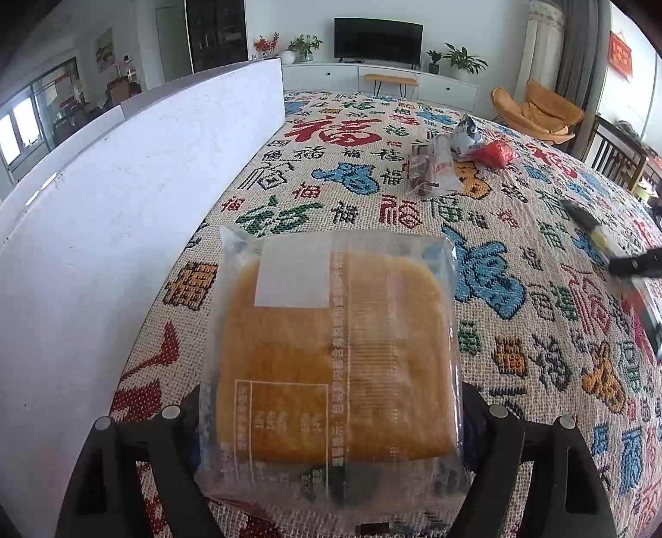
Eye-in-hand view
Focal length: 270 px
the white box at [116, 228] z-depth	10.1 centimeters
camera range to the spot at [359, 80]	212.5 centimeters
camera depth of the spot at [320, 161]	24.5 centimeters
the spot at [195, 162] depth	16.2 centimeters
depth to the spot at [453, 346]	7.3 centimeters
